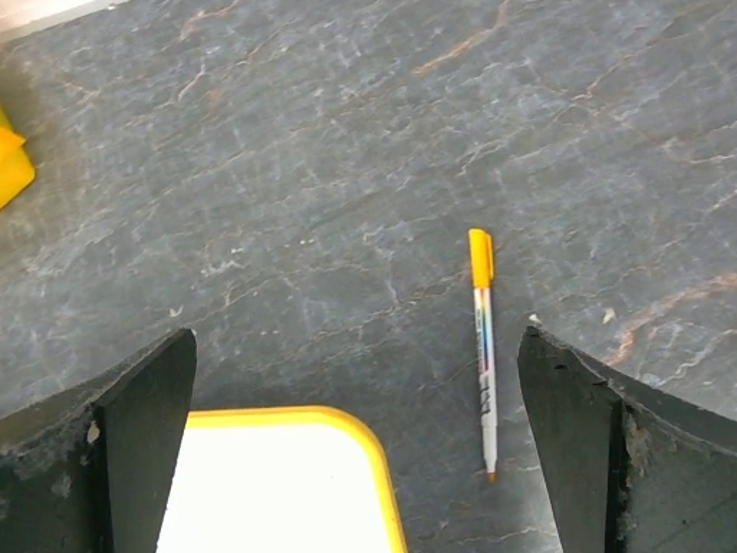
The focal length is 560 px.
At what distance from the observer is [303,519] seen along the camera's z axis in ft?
0.798

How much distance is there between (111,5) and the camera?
0.566 m

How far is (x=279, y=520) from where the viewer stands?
0.247m

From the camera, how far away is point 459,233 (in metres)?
0.413

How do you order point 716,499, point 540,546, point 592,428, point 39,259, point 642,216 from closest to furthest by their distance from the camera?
point 716,499 < point 592,428 < point 540,546 < point 642,216 < point 39,259

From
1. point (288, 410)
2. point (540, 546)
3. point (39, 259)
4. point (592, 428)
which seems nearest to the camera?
point (592, 428)

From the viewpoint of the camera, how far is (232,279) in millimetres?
456

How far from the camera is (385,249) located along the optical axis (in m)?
0.426

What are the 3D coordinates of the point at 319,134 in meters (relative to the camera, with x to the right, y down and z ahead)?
(-0.040, -0.118, 0.465)

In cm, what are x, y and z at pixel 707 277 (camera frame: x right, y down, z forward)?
(21.9, 0.1, 36.1)

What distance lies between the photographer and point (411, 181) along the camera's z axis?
0.432m

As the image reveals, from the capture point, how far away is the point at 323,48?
19.01 inches

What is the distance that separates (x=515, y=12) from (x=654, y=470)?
0.437 metres

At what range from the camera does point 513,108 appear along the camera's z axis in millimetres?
424

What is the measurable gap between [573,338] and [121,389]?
327 millimetres

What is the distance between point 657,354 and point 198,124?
41.0 centimetres

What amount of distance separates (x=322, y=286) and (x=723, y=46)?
0.335 meters

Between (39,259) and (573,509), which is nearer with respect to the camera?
(573,509)

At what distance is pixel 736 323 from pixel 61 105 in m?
0.609

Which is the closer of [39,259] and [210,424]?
[210,424]

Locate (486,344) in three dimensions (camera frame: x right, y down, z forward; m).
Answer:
(0.080, 0.046, 0.383)

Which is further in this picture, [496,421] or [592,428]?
[496,421]

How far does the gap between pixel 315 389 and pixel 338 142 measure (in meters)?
0.198
